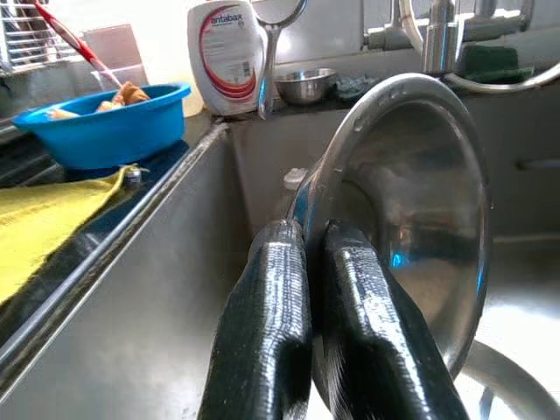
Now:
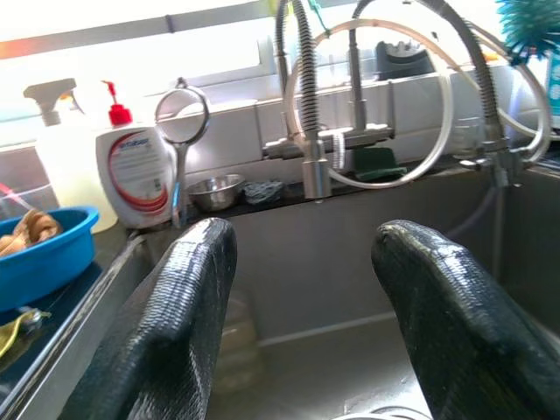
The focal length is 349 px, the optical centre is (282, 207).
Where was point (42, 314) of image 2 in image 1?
[141, 169]
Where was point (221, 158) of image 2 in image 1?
[314, 49]
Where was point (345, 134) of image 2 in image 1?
[466, 21]
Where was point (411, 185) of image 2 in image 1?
[534, 92]
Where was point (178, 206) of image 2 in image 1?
[264, 97]
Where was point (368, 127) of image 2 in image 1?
[497, 13]
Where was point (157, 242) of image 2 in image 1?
[240, 132]
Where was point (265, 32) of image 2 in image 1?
out of view
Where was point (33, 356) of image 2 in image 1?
[136, 201]
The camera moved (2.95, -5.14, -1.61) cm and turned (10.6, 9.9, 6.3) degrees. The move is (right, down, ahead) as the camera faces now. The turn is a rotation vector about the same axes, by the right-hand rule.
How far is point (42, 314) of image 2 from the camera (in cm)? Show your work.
Match in image 1: (141, 169)
Lens distortion: small
Corrected for the turn = (141, 169) rotated by (-10.6, -9.9, -6.3) degrees = (64, 254)
Shift in y = 254 − 314 = -60 px
Pixels from centre = 254 − 207 = 47 px
Depth = (focal length × move down − pixels from centre × move ahead) ÷ shift = (349 × (-5.14) − 47 × (-1.61)) ÷ (-60) = (-1793.86 − (-75.67)) ÷ (-60) = -1718.19 ÷ (-60) = 28.6 cm
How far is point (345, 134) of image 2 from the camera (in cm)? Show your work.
Match in image 1: (466, 21)
Lens distortion: small
Corrected for the turn = (466, 21) rotated by (-10.6, -9.9, -6.3) degrees = (369, 93)
Shift in y = 93 − 134 = -41 px
Pixels from centre = 93 − 207 = -114 px
Depth = (focal length × move down − pixels from centre × move ahead) ÷ shift = (349 × (-5.14) − (-114) × (-1.61)) ÷ (-41) = (-1793.86 − 183.54) ÷ (-41) = -1977.4 ÷ (-41) = 48.2 cm
